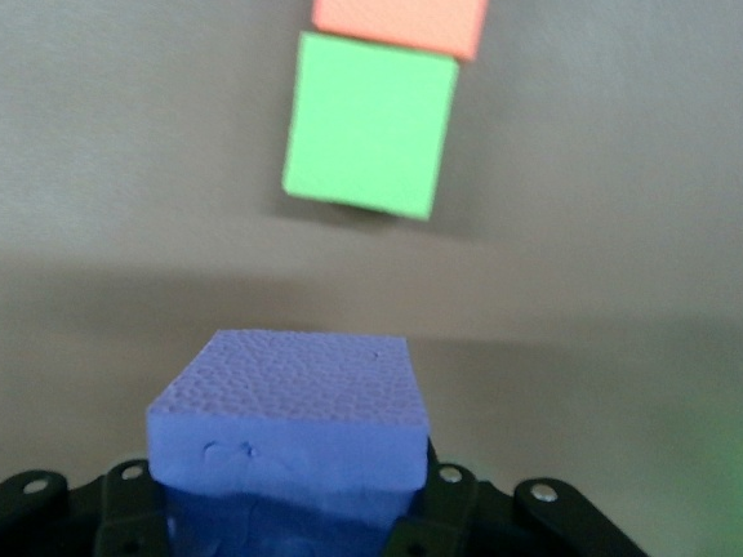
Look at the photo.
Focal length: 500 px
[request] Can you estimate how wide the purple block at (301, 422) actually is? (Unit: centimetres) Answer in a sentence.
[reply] For the purple block at (301, 422), the width is 6 cm.
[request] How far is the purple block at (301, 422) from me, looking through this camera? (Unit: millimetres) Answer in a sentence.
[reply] The purple block at (301, 422) is at a depth of 100 mm.
